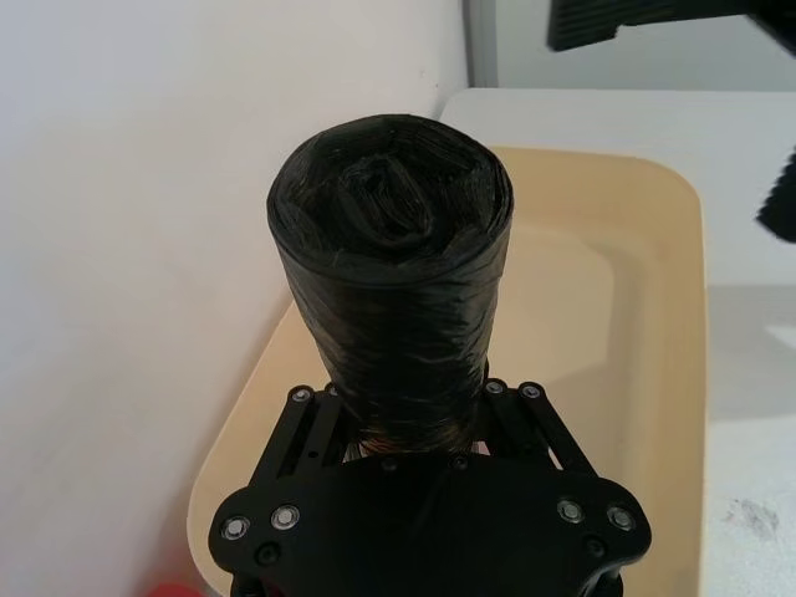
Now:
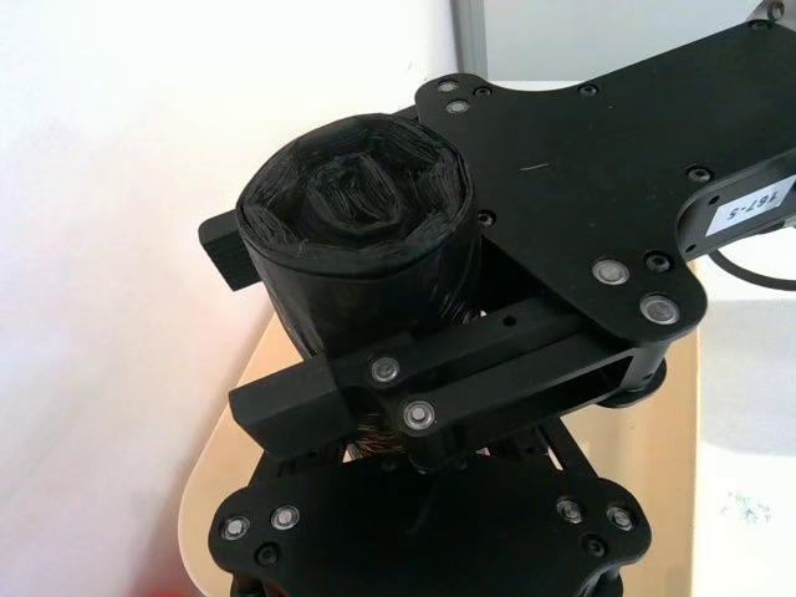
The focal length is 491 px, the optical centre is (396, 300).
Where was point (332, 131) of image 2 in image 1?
[355, 129]
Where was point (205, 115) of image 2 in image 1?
[218, 116]
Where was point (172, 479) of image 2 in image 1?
[179, 477]
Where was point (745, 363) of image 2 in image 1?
[752, 370]
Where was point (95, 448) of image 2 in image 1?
[104, 444]
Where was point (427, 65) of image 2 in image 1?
[435, 70]
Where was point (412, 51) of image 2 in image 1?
[421, 56]
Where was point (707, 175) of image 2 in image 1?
moved
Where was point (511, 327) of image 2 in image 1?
moved
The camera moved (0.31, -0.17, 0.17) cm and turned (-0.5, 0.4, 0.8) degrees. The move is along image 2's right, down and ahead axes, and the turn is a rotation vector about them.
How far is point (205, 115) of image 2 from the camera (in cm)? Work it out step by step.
In image 1: (218, 116)
Lens distortion: small
With the camera's turn undone = (218, 116) rotated by (0.5, -0.4, -0.8) degrees = (211, 113)
Parallax in x = 211 - 205 = 6 px, too small to triangulate
Depth: about 29.1 cm
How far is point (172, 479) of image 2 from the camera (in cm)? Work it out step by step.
In image 1: (179, 477)
Lens distortion: small
With the camera's turn undone = (179, 477) rotated by (0.5, -0.4, -0.8) degrees = (178, 476)
Parallax in x = 178 - 172 = 6 px, too small to triangulate
Depth: about 28.2 cm
